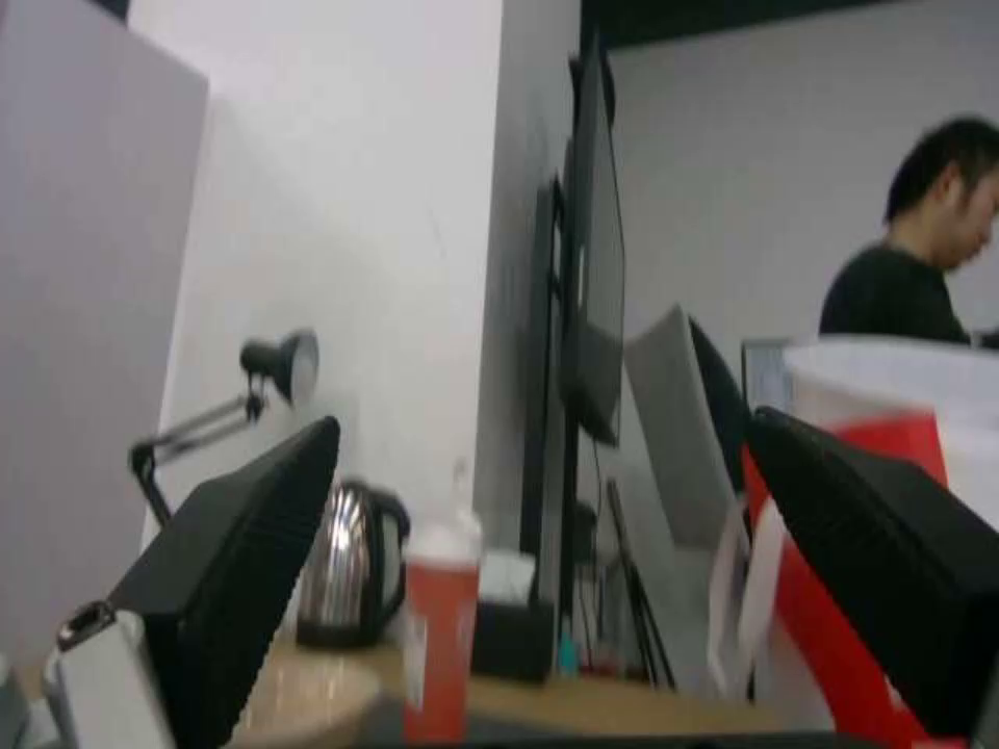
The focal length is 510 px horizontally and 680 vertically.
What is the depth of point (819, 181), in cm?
315.7
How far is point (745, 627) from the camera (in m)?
0.38
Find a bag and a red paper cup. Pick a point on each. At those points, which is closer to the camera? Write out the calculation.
Bag: pixel (810, 624), depth ≈ 35.8 cm
Red paper cup: pixel (436, 634), depth ≈ 49.1 cm
Depths: 35.8 < 49.1
Answer: bag
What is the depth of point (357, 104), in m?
1.27
